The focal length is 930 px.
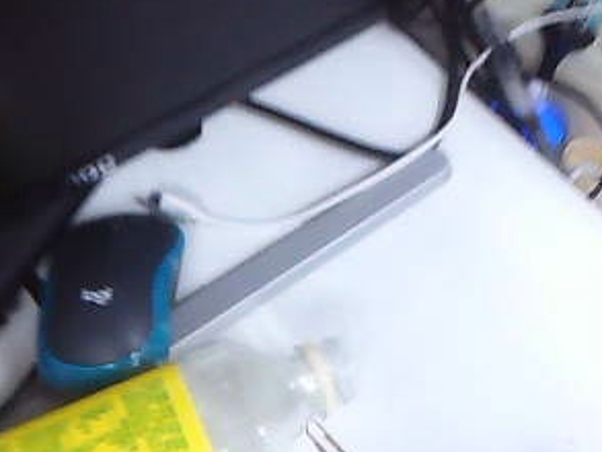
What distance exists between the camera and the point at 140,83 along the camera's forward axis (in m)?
0.357

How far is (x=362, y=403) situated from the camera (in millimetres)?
432

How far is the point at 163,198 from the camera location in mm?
476

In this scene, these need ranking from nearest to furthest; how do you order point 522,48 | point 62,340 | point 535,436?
1. point 62,340
2. point 535,436
3. point 522,48

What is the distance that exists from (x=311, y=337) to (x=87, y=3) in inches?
7.93

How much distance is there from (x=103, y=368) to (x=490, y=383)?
174 mm

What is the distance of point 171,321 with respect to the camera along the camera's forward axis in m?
0.417

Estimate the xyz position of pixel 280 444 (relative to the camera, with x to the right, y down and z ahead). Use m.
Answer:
(-0.008, 0.089, 0.395)

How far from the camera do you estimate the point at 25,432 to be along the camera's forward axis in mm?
367

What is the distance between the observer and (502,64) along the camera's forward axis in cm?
54.5

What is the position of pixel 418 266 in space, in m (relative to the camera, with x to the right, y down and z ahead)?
(0.059, 0.020, 0.468)

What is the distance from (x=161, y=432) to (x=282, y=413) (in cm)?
4.9

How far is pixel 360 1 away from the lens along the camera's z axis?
41.2cm

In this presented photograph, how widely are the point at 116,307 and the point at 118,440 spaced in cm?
6.1

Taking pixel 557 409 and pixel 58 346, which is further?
pixel 557 409

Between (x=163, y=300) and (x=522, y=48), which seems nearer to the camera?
(x=163, y=300)

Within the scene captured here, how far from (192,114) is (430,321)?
0.154m

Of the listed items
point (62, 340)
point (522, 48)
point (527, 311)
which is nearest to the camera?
point (62, 340)

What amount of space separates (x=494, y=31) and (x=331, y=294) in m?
0.208

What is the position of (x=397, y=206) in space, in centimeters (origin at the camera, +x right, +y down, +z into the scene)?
(5.0, -1.0, 47.9)

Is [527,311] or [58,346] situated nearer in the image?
[58,346]

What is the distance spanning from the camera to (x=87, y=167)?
376mm

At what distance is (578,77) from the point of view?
0.586m
